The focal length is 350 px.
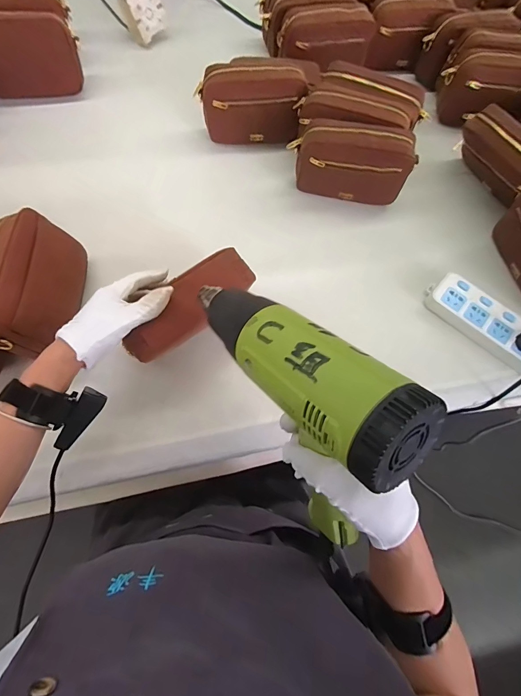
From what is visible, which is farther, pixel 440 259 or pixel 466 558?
pixel 466 558

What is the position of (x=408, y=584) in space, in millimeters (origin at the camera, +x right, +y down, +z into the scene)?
(118, 188, 285)

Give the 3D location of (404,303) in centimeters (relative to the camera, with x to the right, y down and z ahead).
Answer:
(24.9, -7.7, 60.3)

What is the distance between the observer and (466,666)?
0.316m

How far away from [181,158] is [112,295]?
408 millimetres

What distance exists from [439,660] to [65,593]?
1.054ft

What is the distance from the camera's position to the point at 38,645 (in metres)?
0.200

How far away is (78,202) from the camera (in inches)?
23.38

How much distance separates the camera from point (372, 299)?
0.627 metres

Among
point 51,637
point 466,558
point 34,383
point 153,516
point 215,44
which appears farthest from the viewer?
point 466,558

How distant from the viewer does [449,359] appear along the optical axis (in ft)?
1.775

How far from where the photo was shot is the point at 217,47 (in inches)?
31.98

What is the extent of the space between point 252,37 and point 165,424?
3.083ft

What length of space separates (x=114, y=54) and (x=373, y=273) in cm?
76.4

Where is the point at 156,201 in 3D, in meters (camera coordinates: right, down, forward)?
(-0.200, -0.283, 0.653)

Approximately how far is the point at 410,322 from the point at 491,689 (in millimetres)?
1047

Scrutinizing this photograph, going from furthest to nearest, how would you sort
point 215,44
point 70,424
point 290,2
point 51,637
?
point 215,44
point 290,2
point 70,424
point 51,637

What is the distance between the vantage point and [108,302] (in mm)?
393

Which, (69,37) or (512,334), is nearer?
(512,334)

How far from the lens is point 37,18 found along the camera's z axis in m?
0.608

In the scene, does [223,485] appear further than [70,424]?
Yes

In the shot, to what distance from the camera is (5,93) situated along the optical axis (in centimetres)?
67.2

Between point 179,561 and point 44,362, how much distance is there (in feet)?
0.786
